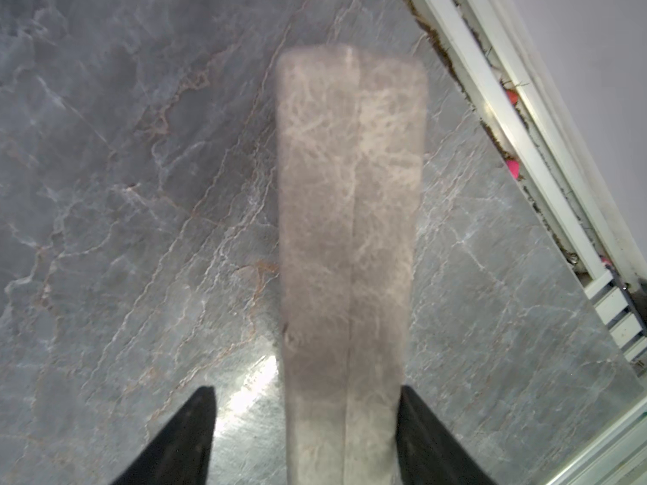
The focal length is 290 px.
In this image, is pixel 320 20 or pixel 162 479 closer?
pixel 162 479

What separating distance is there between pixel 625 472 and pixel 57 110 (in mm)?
433

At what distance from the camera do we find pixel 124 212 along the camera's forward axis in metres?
0.116

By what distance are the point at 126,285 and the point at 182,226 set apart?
36 mm

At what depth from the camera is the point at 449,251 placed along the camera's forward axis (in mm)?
160

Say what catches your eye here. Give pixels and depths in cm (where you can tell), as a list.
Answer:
- grey marbled glasses case (347, 214)
- slate table (66, 214): 11.1 cm
- frame rail (511, 125): 15.0 cm

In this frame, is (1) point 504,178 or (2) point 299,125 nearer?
(2) point 299,125

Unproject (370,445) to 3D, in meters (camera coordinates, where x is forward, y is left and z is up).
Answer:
(0.089, -0.014, -0.057)

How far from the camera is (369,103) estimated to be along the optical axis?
69 mm

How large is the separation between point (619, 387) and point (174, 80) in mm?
327

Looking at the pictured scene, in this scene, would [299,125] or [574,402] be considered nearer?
[299,125]

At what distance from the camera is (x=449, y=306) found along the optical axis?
169 millimetres

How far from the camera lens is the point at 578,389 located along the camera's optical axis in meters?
0.212

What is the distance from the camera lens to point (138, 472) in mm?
58

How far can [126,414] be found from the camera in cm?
13.9

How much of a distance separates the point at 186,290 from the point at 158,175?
1.96 inches

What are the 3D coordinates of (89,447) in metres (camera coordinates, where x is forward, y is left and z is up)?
(0.139, 0.121, -0.098)

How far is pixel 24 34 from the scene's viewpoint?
0.093 metres
